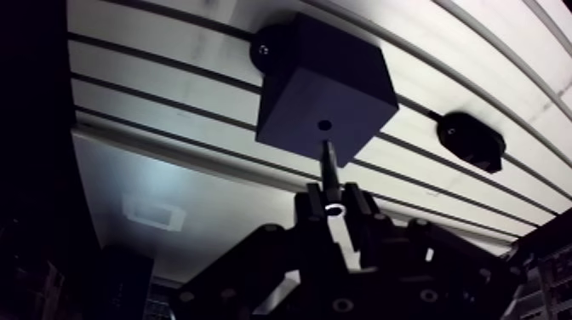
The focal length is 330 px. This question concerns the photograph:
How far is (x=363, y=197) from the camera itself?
158mm

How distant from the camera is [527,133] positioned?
0.294 meters

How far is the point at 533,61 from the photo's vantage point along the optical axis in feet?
0.724

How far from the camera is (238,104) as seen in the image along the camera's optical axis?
30.3 cm

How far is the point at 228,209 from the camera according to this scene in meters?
0.447

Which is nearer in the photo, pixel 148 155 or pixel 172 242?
pixel 148 155

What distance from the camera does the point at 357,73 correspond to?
0.202 metres

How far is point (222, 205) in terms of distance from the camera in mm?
439

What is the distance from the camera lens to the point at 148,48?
25.4cm

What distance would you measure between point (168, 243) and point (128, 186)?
19.7 cm

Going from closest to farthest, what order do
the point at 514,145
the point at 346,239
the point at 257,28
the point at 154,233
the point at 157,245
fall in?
the point at 257,28
the point at 514,145
the point at 346,239
the point at 154,233
the point at 157,245

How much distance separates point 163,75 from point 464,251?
269 mm

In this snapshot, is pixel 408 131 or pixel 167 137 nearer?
pixel 408 131

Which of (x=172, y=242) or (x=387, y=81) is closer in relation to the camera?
(x=387, y=81)

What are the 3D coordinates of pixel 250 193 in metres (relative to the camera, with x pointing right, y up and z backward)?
(-0.029, -0.038, -0.409)

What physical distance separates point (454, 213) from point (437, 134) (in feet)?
0.677

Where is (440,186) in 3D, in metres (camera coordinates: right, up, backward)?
(0.220, -0.031, -0.390)

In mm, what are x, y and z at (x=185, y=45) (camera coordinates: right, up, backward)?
(-73, 97, -251)

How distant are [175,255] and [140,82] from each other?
1.426ft

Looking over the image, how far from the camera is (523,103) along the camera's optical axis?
0.261 meters

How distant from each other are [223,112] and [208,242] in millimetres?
307

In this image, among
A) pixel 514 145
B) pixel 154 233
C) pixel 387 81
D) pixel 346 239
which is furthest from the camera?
pixel 154 233

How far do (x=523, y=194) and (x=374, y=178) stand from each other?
0.266 meters
